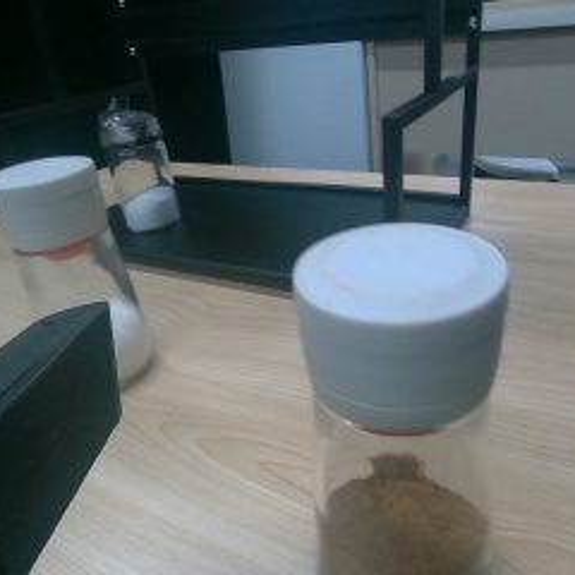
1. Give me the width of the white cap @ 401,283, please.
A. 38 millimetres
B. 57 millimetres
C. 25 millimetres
B
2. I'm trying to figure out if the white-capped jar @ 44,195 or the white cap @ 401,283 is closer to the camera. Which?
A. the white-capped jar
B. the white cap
B
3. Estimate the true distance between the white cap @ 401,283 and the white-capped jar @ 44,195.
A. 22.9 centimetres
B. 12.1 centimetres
A
